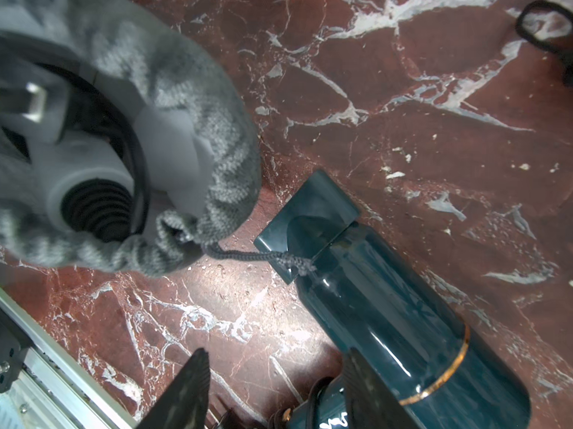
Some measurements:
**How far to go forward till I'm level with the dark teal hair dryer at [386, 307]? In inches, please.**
1.4 inches

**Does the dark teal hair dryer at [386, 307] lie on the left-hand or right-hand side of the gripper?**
right

